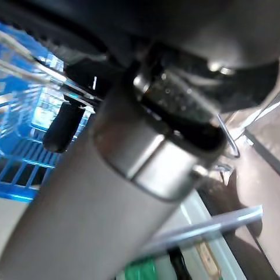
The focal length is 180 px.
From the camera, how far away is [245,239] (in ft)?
3.185

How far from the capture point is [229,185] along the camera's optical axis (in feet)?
3.476

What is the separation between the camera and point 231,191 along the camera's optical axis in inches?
41.28

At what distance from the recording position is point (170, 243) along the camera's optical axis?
0.501m

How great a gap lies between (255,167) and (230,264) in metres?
0.515

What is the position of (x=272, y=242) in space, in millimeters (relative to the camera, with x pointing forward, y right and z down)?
(850, 683, 527)

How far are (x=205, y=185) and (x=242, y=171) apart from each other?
27.3cm

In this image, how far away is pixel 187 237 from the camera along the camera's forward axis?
52.7 cm

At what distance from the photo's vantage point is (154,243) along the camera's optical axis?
0.481 metres

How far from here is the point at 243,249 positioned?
38.48 inches

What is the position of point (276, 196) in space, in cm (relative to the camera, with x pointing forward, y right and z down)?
(86.4, 69.9, 28.9)

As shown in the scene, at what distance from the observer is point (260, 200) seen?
36.26 inches

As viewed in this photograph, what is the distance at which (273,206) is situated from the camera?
86.8 cm

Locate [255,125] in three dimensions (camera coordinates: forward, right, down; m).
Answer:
(0.913, 0.609, -0.075)
